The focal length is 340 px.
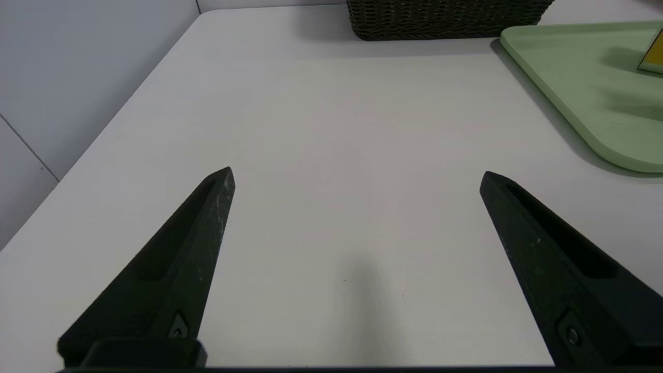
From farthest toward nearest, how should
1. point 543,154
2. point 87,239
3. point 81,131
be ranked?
point 81,131, point 543,154, point 87,239

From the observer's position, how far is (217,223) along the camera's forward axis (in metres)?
0.104

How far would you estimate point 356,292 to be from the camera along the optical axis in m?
0.188

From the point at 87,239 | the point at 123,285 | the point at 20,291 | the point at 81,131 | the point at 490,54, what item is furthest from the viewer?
the point at 490,54

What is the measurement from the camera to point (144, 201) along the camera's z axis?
0.811 ft

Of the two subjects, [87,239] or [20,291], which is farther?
[87,239]

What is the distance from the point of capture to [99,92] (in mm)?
331

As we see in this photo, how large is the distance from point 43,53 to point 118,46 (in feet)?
0.326

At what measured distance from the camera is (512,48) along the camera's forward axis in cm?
37.3

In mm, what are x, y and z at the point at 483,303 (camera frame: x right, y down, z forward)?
(83, 62, 180)

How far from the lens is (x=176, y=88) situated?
36.9 centimetres

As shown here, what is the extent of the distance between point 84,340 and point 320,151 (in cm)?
23.0

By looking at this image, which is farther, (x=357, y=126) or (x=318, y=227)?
(x=357, y=126)

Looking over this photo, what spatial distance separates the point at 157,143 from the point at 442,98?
10.70 inches

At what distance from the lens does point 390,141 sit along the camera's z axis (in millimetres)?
285

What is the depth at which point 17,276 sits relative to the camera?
0.206 meters

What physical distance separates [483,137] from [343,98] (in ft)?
0.453

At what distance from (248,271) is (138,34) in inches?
13.74

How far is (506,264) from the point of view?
19.7cm

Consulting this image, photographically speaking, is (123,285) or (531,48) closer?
(123,285)

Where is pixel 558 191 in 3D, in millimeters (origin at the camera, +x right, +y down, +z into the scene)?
(162, 2, 236)

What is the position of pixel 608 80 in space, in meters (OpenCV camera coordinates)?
(0.281, -0.110, 0.335)

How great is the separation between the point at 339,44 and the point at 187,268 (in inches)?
16.14
